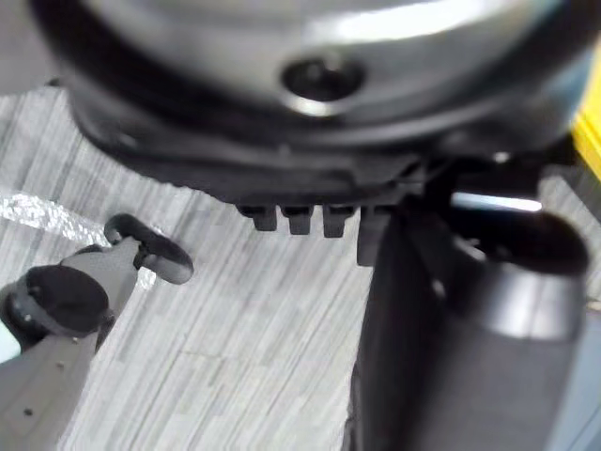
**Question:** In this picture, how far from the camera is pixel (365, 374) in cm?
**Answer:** 7.0

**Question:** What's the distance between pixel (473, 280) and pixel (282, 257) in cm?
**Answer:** 64.2

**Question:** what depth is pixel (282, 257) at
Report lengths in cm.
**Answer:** 67.5

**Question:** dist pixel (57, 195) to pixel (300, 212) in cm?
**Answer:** 64.8

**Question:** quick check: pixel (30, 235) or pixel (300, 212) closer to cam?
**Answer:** pixel (300, 212)

